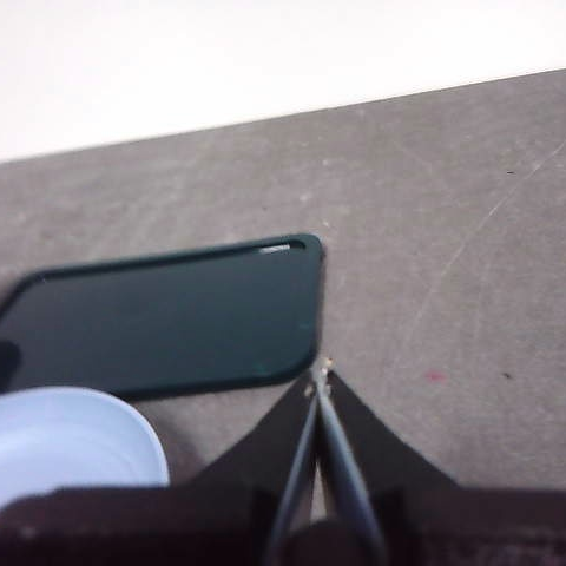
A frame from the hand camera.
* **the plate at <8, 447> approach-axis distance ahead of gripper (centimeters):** 14
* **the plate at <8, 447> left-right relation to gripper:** left
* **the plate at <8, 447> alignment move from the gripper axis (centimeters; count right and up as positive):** [-18, -12]
